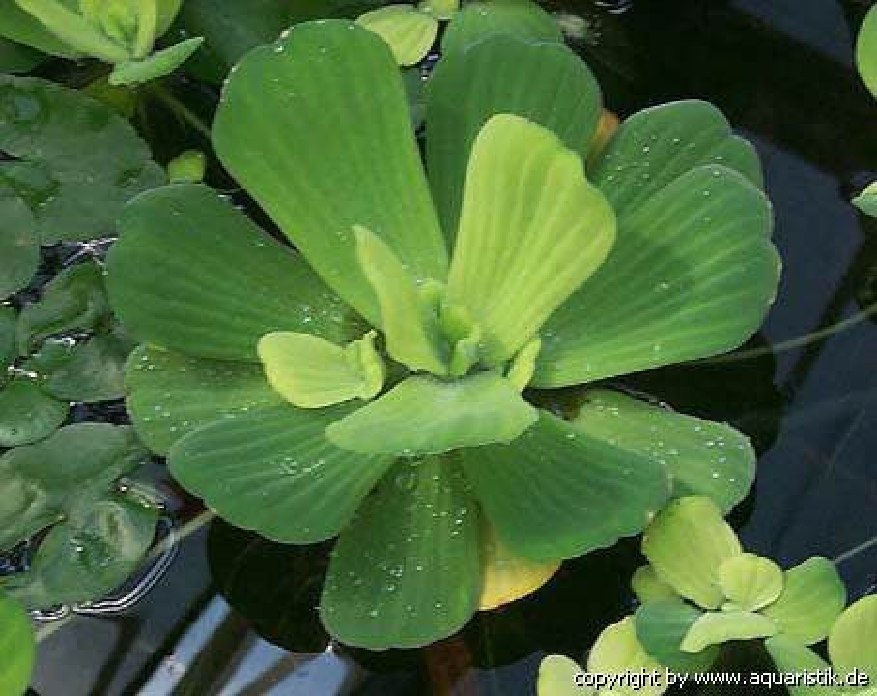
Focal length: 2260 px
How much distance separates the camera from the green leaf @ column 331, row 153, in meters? Approx. 0.521 meters
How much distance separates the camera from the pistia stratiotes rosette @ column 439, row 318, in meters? Approx. 0.510 meters
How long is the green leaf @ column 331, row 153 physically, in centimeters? Approx. 6.8 centimeters
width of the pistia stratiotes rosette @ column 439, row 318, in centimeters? Approx. 14.8 centimeters
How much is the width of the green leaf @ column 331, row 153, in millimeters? Approx. 41 millimeters
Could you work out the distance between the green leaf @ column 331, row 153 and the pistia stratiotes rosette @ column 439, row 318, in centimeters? Approx. 4.7 centimeters
